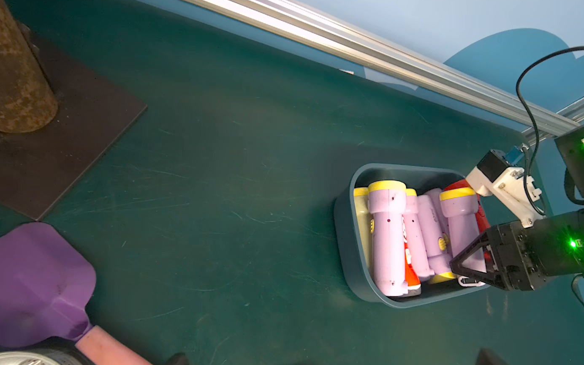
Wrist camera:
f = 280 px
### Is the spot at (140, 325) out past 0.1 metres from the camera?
yes

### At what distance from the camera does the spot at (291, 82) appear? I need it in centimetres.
Its depth is about 42.4 centimetres.

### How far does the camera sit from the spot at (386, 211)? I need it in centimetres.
30.9 centimetres or so.

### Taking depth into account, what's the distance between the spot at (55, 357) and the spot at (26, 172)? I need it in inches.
Roughly 6.1 inches.

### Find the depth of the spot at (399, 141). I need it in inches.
That's 18.4 inches.

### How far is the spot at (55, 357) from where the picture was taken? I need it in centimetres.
Its depth is about 20.8 centimetres.

